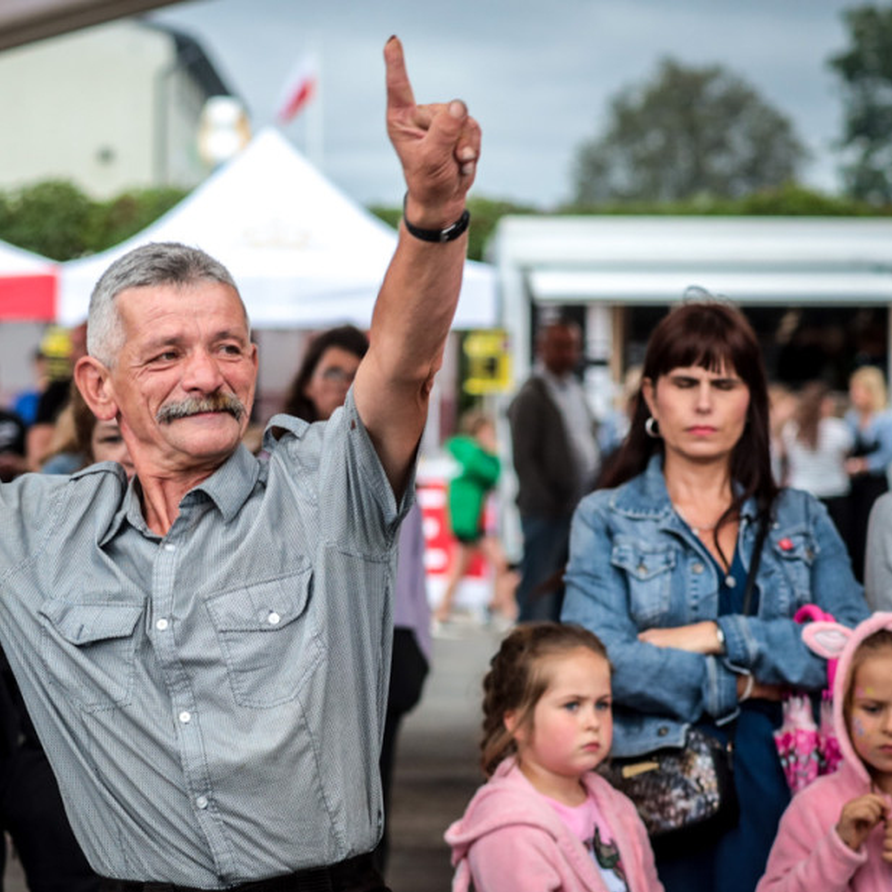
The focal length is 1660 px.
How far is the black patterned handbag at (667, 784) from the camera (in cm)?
366.8
